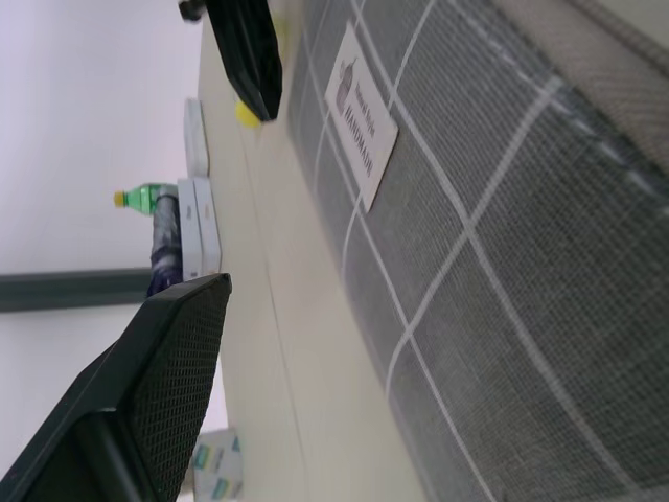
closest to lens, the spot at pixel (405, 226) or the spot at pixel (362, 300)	The spot at pixel (405, 226).
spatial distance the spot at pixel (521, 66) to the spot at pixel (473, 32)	2 centimetres.
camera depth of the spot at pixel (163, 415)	7 centimetres.
